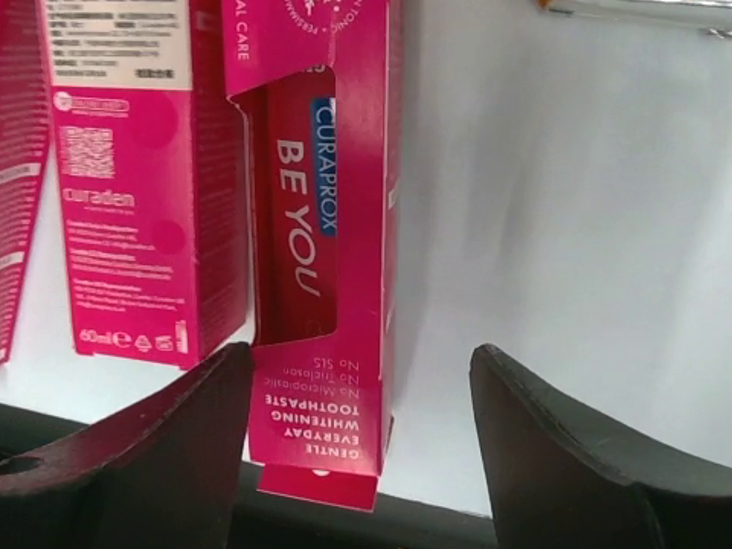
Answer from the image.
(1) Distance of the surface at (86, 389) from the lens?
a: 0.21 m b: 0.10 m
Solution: a: 0.21 m
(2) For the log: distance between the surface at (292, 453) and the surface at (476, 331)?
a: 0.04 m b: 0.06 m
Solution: b: 0.06 m
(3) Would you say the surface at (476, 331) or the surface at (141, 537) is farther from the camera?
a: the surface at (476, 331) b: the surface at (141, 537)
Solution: a: the surface at (476, 331)
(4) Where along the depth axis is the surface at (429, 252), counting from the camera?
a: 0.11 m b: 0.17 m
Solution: b: 0.17 m
